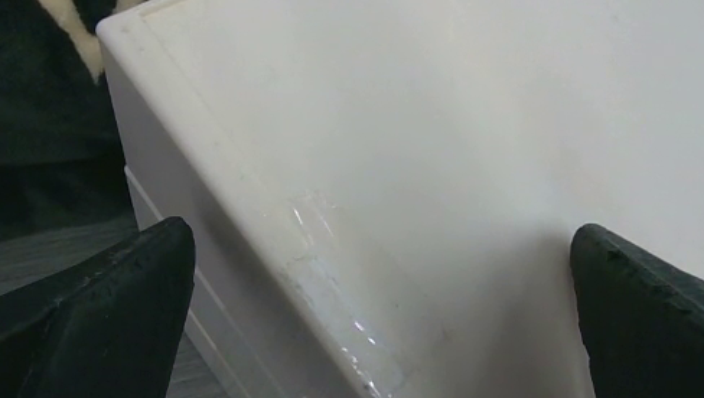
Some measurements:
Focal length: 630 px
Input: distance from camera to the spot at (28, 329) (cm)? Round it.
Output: 9
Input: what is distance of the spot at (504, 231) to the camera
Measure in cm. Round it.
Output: 14
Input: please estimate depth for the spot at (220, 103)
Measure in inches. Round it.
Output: 6
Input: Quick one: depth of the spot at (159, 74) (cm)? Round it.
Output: 14
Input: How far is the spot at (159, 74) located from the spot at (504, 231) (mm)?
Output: 87
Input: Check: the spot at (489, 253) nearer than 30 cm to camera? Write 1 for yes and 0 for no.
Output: 1
